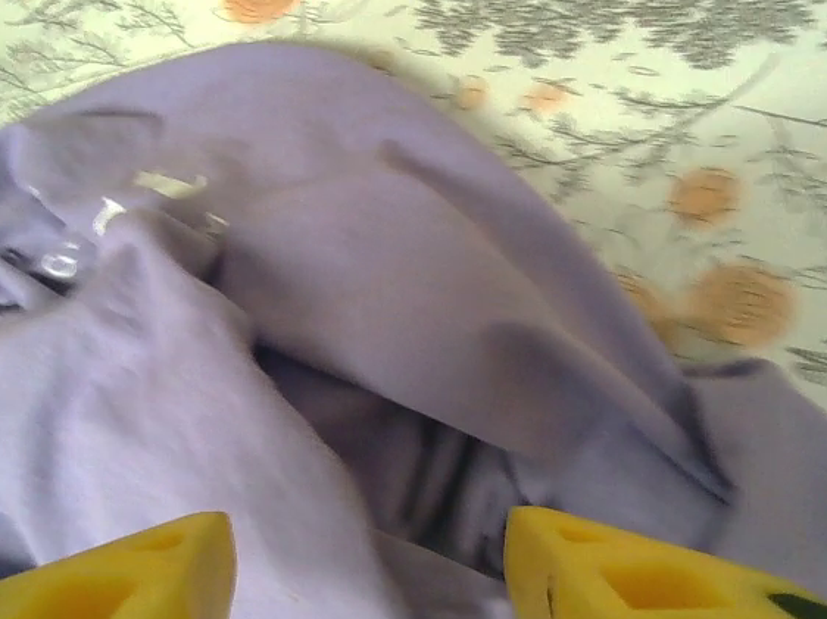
Report fingertip-to-t-shirt near (375, 288) range.

My estimate: 3.2 inches.

